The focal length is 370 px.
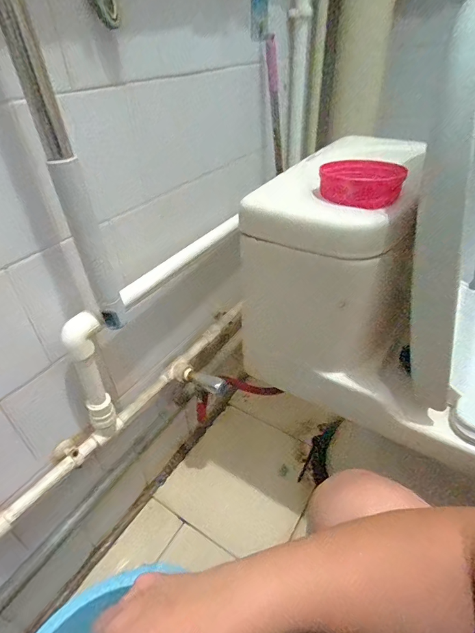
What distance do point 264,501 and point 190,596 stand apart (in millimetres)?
550

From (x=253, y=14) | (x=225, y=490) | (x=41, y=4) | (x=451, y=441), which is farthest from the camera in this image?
(x=225, y=490)

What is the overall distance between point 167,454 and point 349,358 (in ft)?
1.79

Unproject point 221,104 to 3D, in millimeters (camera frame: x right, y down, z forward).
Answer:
(-32, -436, 758)

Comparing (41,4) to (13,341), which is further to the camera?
(13,341)

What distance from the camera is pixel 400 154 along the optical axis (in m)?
0.59

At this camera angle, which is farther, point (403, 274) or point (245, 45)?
point (245, 45)

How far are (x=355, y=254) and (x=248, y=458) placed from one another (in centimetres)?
64.9

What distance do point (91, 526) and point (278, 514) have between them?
0.38 m

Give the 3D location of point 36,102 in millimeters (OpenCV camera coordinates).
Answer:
(-177, -189, 324)

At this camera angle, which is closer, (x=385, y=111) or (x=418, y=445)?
(x=418, y=445)

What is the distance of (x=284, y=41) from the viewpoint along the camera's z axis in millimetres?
762

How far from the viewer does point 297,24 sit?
2.437 ft

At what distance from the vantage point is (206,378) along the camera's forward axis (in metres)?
0.65

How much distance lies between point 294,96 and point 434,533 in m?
0.87

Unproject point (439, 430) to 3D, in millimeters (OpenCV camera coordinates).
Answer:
(249, 141, 450)

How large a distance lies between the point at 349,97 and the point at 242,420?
86.1 centimetres

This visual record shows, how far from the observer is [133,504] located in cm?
78.2

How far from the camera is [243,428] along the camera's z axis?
3.022 ft

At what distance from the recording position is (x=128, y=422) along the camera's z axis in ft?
2.00

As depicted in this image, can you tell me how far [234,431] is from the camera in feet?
3.00

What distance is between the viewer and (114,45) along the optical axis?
43.3cm

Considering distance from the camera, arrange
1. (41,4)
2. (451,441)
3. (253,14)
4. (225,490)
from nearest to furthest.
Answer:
(41,4) → (451,441) → (253,14) → (225,490)
